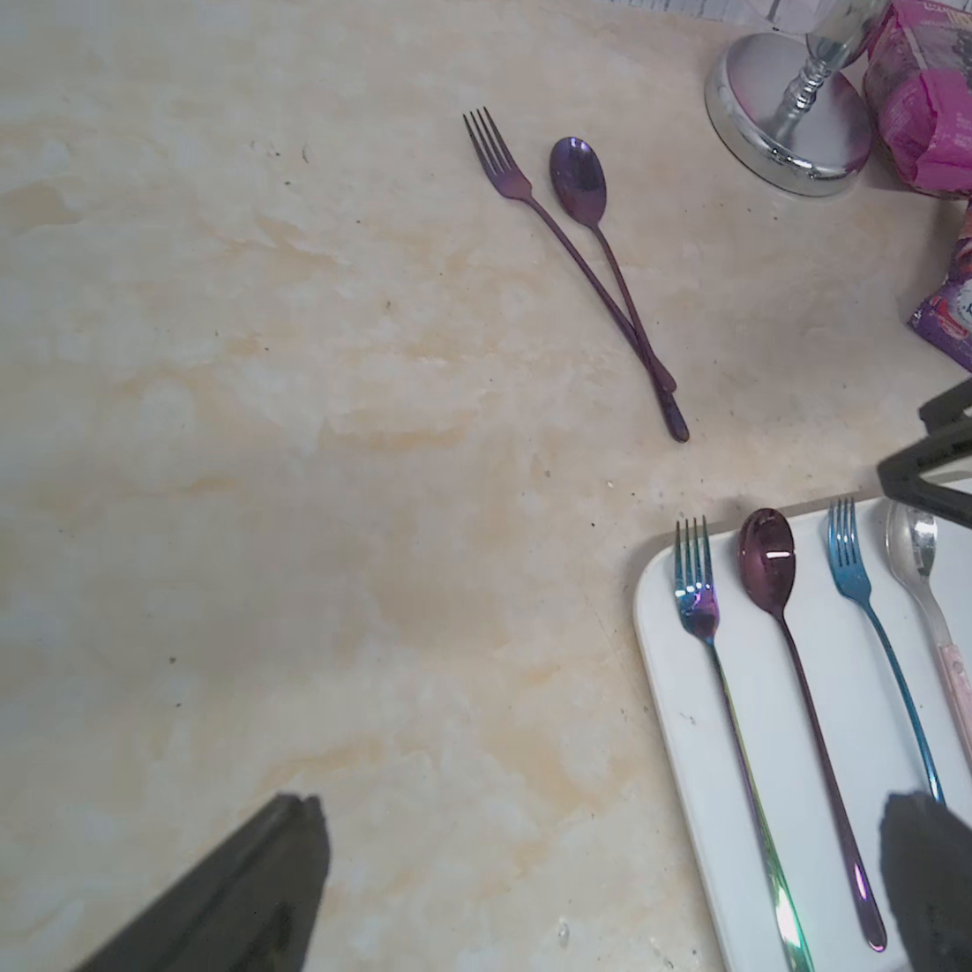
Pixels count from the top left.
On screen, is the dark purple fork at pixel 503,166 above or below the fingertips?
above
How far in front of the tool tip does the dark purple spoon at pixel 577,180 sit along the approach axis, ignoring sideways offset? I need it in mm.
346 mm
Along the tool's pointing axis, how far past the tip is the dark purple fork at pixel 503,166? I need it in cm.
34.7 cm
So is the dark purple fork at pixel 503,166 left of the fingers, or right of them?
left
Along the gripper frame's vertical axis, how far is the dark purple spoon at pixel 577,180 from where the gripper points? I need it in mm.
up 66 mm
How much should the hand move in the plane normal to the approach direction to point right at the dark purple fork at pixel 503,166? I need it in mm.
left 45 mm / up 74 mm
